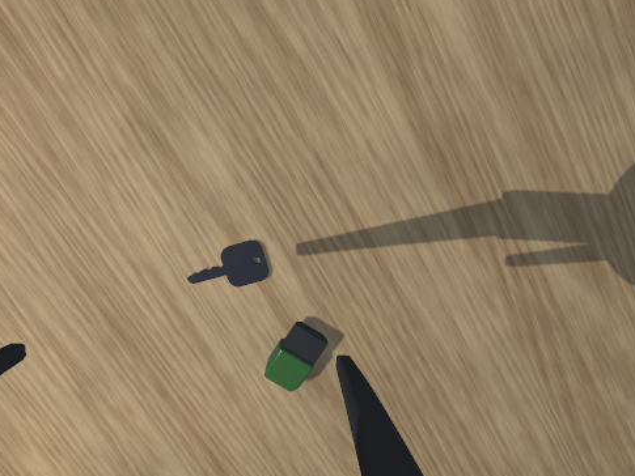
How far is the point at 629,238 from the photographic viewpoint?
0.774 ft

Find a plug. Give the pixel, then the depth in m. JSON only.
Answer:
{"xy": [295, 356], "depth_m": 0.230}

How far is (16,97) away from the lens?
0.211m

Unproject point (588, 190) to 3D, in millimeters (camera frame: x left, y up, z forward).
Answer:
(-150, 26, 230)

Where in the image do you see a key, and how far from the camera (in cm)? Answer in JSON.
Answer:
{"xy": [237, 266], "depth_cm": 23.0}

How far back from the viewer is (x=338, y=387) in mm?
251

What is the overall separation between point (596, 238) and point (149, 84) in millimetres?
268

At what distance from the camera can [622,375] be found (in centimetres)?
25.3

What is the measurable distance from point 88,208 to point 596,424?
348 mm

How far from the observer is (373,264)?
0.772 ft

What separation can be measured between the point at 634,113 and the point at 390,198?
133 mm

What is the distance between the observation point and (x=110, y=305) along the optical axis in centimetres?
23.6

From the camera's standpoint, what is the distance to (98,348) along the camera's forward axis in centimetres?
24.2

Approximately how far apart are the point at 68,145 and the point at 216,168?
8.8cm

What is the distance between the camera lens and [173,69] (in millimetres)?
211

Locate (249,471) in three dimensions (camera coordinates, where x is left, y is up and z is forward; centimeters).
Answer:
(4.8, -16.5, 26.2)
